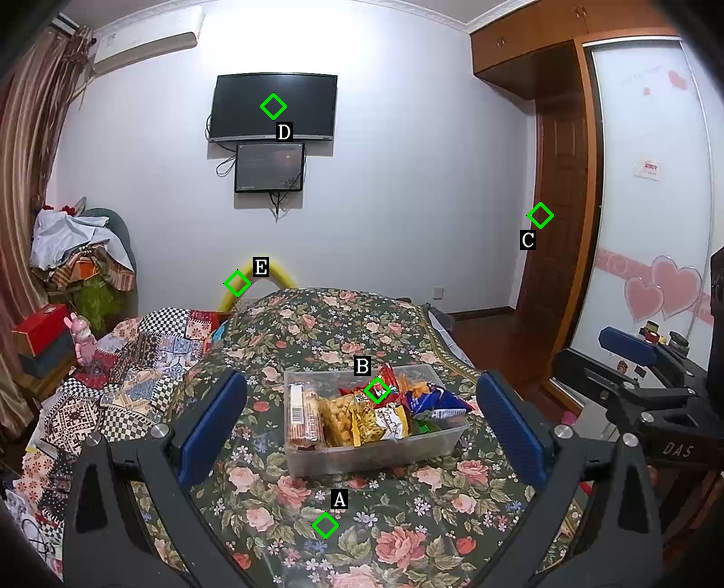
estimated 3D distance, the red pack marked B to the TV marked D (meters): 1.5
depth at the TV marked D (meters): 1.2
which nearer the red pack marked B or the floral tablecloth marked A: floral tablecloth
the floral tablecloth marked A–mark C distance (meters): 2.4
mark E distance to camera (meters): 1.6
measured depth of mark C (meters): 1.9
